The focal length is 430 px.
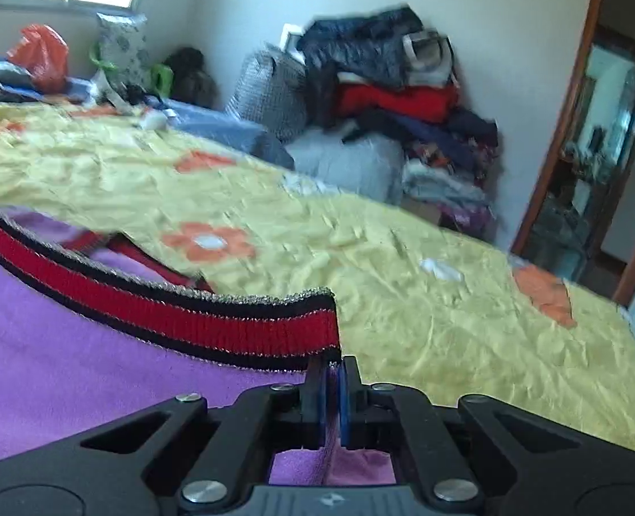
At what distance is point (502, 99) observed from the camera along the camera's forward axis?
6.834ft

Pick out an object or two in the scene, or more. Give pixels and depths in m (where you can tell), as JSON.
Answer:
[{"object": "yellow bedspread", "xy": [423, 295], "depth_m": 0.434}, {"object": "red-and-black ribbed band", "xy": [222, 319]}, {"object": "wooden doorway", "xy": [617, 158], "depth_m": 3.107}]

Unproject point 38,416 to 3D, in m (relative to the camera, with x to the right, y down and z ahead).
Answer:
(-0.150, 0.083, 0.181)

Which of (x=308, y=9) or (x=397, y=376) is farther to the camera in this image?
(x=308, y=9)

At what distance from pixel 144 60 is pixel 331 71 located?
1378 millimetres

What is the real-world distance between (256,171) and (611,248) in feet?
12.08

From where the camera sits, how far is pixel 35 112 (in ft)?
2.53

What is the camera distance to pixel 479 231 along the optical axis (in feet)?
6.95

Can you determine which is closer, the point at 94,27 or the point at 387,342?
the point at 387,342

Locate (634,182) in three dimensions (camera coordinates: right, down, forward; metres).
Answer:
(2.773, -0.688, 2.964)

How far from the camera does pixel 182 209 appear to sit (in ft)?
1.68

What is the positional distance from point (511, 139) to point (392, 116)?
2.382 feet

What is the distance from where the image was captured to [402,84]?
181.1 centimetres

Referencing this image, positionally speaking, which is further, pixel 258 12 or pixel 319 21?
pixel 258 12

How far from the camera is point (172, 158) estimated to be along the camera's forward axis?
27.75 inches

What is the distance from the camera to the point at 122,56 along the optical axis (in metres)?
2.27

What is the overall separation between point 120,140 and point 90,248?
1.541ft

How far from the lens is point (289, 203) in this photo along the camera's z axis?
0.62m
